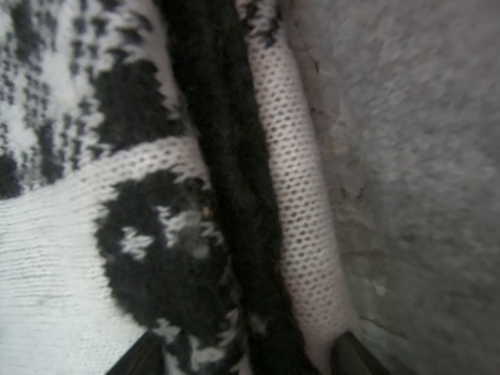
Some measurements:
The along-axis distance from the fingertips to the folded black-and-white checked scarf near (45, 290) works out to 0.026 m.
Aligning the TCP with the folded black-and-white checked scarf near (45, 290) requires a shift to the left.
